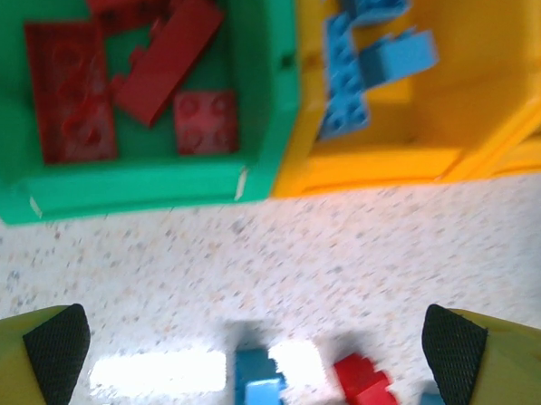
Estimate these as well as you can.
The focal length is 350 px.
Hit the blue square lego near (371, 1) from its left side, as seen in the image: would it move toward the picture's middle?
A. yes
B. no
B.
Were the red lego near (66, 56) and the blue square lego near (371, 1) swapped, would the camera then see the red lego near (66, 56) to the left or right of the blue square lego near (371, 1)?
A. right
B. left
A.
